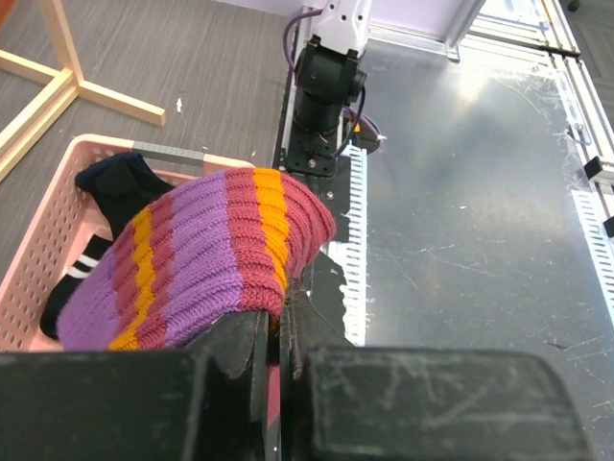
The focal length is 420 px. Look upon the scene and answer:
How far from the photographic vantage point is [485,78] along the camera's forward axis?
795 mm

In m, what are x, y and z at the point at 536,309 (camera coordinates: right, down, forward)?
(0.295, 0.102, 0.550)

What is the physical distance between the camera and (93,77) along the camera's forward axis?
0.60 m

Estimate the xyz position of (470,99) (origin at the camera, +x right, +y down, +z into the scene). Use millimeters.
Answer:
(287, -231, 751)

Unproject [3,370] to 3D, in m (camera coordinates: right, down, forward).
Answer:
(-0.025, 0.011, 0.032)

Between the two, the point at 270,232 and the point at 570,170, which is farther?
the point at 570,170

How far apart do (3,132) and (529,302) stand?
0.69 metres

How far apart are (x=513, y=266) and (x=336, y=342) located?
56.5 centimetres

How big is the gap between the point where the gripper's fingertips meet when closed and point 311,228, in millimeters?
25

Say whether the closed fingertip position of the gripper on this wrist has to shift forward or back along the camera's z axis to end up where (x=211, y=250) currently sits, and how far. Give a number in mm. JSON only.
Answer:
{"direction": "back", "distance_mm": 33}

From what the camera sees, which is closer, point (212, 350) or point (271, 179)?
point (212, 350)

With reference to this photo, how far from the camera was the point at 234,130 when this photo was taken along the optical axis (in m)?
0.60

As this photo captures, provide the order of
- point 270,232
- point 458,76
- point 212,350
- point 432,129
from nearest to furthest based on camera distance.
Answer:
point 212,350 → point 270,232 → point 432,129 → point 458,76

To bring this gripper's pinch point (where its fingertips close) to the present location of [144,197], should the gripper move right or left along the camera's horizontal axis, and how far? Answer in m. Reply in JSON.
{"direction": "left", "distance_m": 0.165}

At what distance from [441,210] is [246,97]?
340mm

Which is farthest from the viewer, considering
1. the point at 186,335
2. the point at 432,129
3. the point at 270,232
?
the point at 432,129

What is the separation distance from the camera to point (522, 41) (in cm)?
89.0

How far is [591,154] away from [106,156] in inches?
30.44

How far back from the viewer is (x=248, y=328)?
0.304ft

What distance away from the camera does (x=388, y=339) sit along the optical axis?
0.48 metres

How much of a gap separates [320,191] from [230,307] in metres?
0.47

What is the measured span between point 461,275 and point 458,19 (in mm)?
516

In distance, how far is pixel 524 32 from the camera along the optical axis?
35.96 inches

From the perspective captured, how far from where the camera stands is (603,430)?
486 millimetres

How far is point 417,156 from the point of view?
650 mm

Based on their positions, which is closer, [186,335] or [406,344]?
[186,335]

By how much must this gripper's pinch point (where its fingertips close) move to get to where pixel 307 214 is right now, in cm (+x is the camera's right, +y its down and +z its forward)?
(1.2, -2.4, 0.2)
